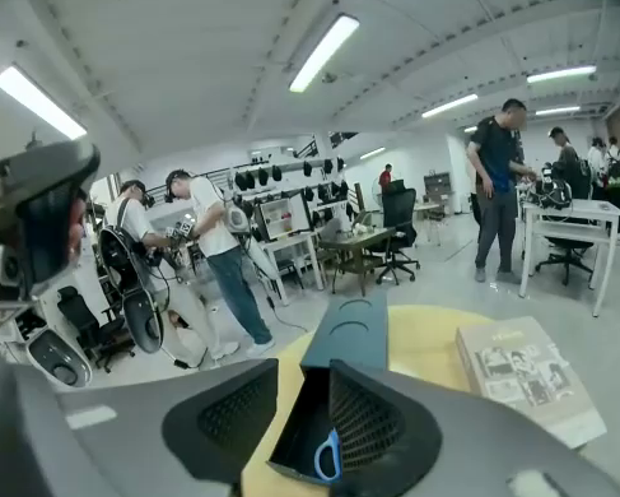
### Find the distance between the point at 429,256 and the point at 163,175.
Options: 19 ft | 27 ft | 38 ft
27 ft

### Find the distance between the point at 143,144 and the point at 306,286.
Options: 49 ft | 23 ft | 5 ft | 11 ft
11 ft

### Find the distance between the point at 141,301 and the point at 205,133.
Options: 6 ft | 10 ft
10 ft

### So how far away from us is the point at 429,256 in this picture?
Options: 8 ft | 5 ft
8 ft

